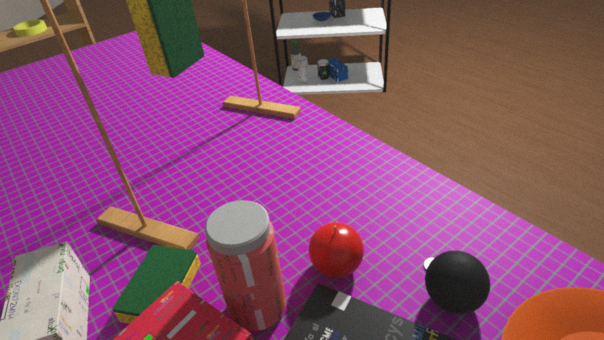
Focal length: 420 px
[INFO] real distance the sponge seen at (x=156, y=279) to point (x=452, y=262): 13in
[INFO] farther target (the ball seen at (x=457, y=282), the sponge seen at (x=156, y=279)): The sponge
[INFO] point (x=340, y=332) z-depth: 18in
